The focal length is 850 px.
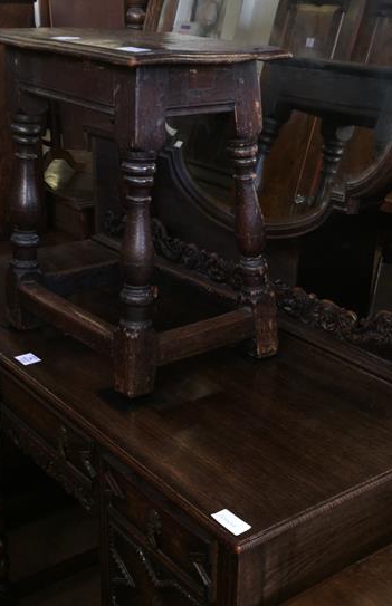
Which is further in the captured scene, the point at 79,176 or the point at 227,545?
the point at 79,176

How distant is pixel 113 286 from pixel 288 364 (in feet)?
1.64

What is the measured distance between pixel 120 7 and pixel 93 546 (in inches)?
65.8

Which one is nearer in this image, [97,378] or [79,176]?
[97,378]

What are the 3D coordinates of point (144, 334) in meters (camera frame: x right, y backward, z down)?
(-0.08, -1.38, 0.05)

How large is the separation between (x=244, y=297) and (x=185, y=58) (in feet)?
1.52

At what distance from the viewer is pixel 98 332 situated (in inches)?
57.1

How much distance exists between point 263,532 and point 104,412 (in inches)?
15.5

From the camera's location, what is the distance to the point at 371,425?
1.34m

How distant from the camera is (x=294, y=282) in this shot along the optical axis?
5.35 feet

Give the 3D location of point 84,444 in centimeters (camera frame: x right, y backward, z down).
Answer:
(-19, -139, 24)

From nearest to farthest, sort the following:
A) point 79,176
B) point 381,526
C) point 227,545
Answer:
point 227,545
point 381,526
point 79,176

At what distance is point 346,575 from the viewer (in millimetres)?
1138

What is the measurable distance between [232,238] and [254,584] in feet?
2.81

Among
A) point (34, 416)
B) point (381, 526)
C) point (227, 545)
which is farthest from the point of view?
point (34, 416)

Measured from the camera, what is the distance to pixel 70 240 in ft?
7.72

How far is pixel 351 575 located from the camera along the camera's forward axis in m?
1.14

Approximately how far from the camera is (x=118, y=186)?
204cm

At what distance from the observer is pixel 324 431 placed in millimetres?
1331

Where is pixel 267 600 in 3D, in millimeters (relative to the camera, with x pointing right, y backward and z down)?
(99, -1149, 411)

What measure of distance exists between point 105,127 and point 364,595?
1.25 m

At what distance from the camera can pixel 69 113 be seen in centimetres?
245
